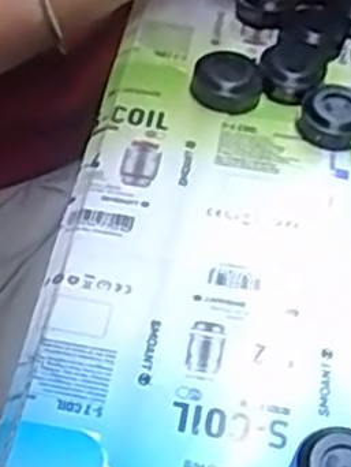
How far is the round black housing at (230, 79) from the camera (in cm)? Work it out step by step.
Endpoints: (189, 84), (262, 84)
True span ~ 3.2 cm
Span in pixels = 262 - 189 = 73 px
Focal length ~ 900 px
Distance = focal length * true span / span in pixels = 900 * 3.2 / 73 = 39.5 cm
